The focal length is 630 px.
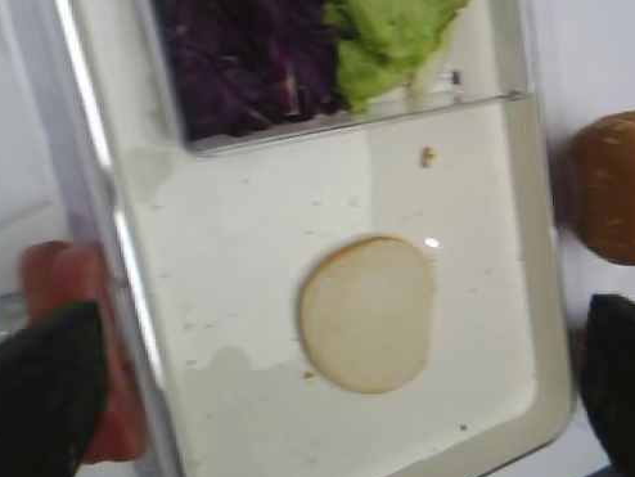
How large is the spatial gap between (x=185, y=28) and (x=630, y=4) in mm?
318

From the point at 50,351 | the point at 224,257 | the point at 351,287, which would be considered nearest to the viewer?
the point at 50,351

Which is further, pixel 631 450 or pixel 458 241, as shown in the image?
pixel 458 241

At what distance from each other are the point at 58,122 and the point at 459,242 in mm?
237

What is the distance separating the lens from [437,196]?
38.0 cm

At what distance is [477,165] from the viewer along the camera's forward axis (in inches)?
15.32

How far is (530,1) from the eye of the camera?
1.265 feet

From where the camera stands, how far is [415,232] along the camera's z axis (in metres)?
0.38

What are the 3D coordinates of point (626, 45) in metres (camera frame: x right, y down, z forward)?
(0.216, -0.135, 0.428)

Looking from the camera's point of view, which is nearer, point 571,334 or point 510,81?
point 510,81

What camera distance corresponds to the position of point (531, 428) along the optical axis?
42.4 cm

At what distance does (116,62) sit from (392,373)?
0.768 ft

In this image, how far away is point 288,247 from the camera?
346 mm

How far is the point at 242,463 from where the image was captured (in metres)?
0.36

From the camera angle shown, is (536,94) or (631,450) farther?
(536,94)

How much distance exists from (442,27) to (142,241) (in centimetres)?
19.6

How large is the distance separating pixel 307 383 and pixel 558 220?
0.19 metres

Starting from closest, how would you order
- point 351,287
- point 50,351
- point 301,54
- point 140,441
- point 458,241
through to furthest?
point 50,351 → point 140,441 → point 301,54 → point 351,287 → point 458,241

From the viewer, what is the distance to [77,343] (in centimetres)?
11.1

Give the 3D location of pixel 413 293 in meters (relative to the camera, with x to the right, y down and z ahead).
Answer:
(0.058, 0.034, 0.384)

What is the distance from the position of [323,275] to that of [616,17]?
0.27 meters

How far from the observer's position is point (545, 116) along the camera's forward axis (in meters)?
0.41

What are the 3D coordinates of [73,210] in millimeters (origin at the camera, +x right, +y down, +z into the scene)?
(-114, -14, 301)
